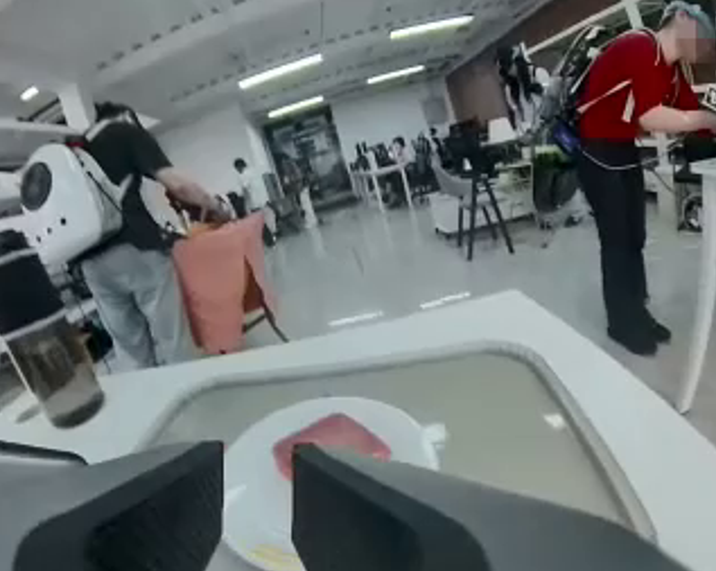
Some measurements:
estimated 3D distance, the surface at x=93, y=177 to the surface at x=50, y=71 = 263 cm
front-most of the surface at x=369, y=369, the surface at x=287, y=285 = the surface at x=369, y=369
closest between the surface at x=50, y=71 and the surface at x=111, y=242 = the surface at x=111, y=242
the surface at x=150, y=427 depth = 28 cm
the surface at x=328, y=102 distance from lens = 494 cm
